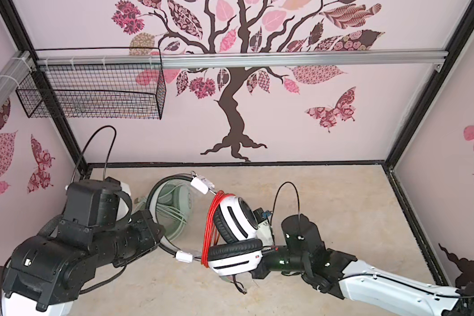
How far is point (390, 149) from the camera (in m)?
1.24
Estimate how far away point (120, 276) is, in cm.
51.8
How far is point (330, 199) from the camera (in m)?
1.13
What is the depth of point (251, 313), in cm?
88.5
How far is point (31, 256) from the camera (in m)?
0.38
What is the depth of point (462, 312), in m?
0.48
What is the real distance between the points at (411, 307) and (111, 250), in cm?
45.9
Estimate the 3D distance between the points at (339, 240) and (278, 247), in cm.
39.4
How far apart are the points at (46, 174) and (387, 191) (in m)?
1.16
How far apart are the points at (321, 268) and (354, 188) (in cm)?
63.3
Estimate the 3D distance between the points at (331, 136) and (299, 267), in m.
0.69
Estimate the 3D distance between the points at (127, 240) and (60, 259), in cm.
13.7
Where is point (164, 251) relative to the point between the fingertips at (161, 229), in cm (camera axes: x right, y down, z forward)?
1.4, 3.7, -3.6
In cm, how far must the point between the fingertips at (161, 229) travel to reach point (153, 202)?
6.0
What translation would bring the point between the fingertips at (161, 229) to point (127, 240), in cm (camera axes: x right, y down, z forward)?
-2.7, 0.4, -13.1
